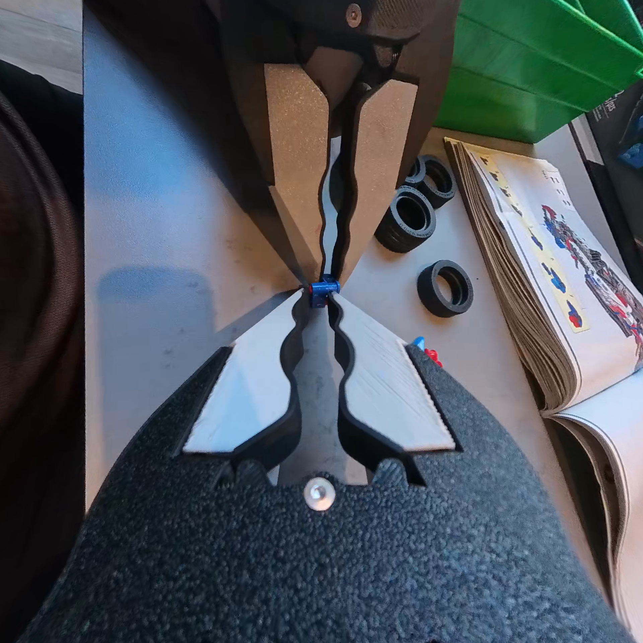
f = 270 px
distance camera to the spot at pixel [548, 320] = 20.9 centimeters.
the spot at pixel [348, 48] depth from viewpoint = 11.0 centimeters.
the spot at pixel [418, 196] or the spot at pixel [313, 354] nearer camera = The spot at pixel [313, 354].
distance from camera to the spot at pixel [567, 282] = 23.0 centimeters.
